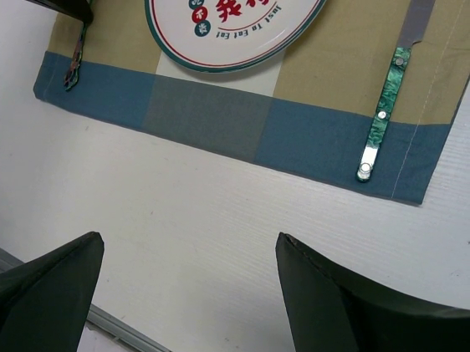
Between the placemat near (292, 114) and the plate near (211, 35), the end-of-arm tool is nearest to the placemat.
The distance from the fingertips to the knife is 27.6 cm.
